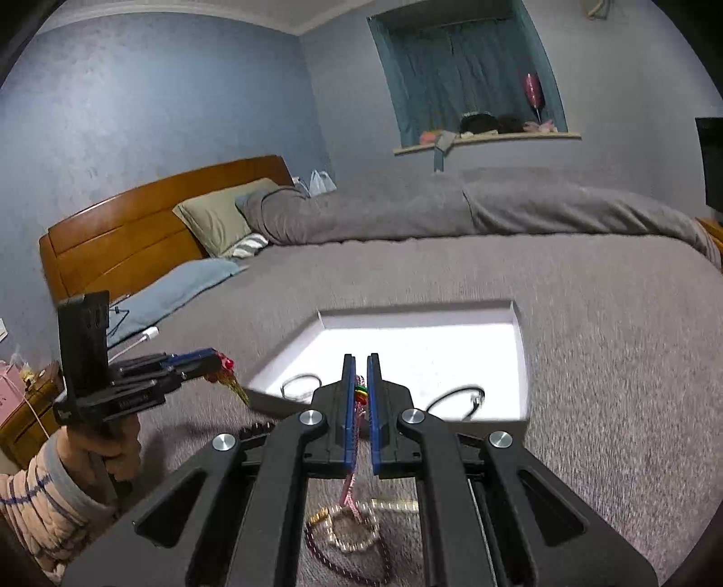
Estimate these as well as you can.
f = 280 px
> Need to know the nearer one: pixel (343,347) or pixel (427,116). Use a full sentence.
Out of pixel (343,347) and pixel (427,116), closest to the camera is pixel (343,347).
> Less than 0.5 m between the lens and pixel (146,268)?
Nope
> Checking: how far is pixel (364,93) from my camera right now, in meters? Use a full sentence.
In camera coordinates, pixel (364,93) has a depth of 2.01 m.
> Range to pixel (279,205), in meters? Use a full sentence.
The distance between the lens and pixel (279,205) is 1.28 m.
